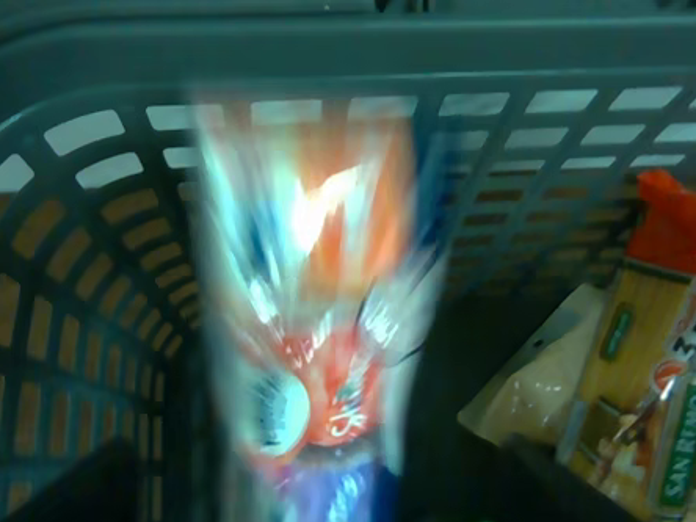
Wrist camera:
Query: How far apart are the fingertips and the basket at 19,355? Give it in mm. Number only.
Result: 151
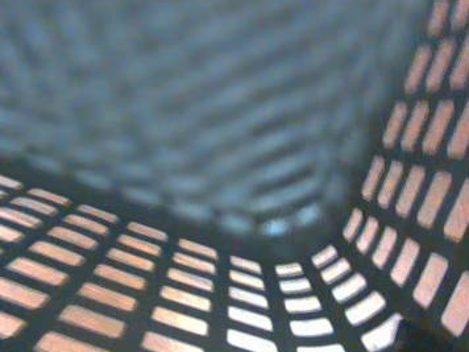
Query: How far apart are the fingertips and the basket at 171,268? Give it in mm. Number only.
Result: 163
